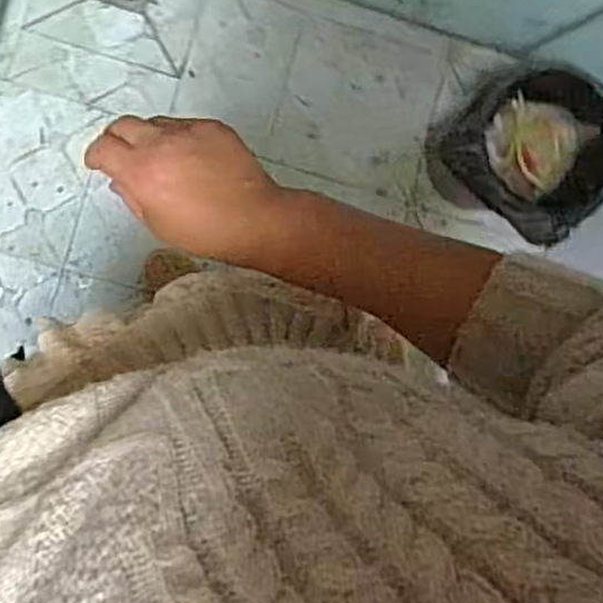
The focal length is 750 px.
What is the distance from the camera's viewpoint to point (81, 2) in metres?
1.286

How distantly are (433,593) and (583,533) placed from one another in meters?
0.040

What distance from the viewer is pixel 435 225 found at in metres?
1.427

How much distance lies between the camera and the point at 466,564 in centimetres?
20.2

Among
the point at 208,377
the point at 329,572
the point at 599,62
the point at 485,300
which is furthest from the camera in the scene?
the point at 599,62

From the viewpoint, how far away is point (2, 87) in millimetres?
1253

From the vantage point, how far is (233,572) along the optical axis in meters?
0.234

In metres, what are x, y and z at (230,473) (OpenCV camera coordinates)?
(-0.025, 0.057, 0.262)

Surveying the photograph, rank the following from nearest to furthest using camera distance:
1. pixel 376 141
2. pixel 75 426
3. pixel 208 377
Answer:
pixel 208 377, pixel 75 426, pixel 376 141

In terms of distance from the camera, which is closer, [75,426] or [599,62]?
[75,426]

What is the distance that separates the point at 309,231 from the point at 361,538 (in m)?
0.249

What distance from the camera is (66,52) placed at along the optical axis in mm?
1289

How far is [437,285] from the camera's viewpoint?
16.94 inches

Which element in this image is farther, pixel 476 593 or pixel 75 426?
pixel 75 426

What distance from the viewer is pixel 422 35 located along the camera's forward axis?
54.67 inches

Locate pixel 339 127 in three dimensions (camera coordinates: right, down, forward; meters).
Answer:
(0.071, -0.333, 1.400)

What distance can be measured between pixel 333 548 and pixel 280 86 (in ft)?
4.088

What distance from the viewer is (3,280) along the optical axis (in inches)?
51.21

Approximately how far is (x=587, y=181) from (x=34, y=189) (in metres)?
0.959

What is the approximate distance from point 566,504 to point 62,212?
1241mm

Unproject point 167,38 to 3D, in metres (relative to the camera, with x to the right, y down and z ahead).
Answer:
(-0.250, -0.489, 1.326)

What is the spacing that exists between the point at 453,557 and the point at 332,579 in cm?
3.5

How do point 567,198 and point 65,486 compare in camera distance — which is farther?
point 567,198
